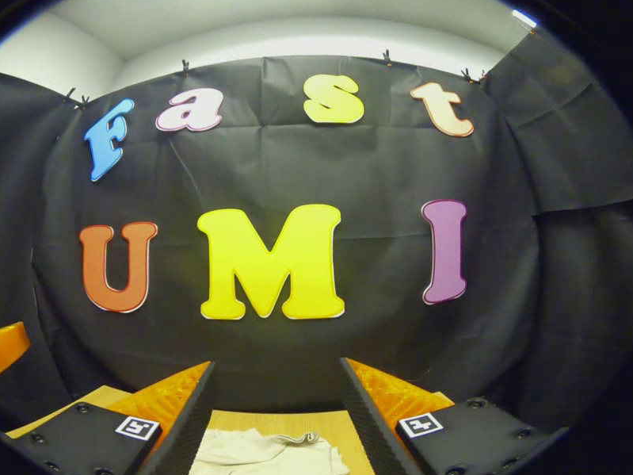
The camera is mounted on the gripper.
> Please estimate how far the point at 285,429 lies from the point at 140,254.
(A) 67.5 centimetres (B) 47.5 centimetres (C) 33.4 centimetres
A
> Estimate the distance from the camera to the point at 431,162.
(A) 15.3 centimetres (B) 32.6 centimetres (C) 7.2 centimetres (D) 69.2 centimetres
D
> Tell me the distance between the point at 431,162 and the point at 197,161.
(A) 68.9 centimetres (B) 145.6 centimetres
A
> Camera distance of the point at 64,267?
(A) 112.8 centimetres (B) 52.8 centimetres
B
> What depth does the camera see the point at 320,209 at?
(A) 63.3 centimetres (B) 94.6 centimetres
A
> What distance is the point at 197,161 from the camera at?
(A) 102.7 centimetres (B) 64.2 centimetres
B
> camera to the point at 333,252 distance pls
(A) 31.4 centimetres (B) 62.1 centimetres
B
